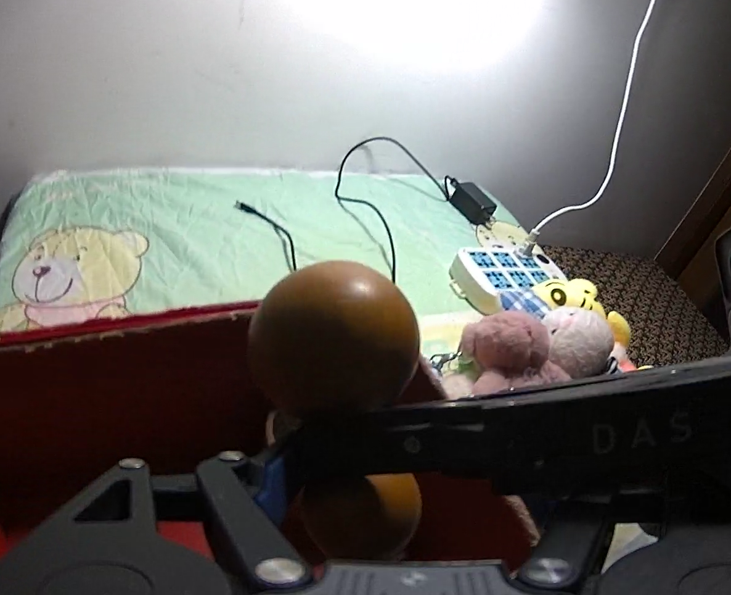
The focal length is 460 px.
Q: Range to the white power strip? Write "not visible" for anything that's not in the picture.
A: The depth is 0.556m.
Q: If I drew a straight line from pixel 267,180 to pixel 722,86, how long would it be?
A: Best guess: 1.140m.
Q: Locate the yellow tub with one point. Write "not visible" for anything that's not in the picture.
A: not visible
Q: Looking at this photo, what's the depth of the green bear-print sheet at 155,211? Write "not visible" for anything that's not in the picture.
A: 0.494m, roughly.
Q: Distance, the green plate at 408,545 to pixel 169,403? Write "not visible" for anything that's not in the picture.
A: not visible
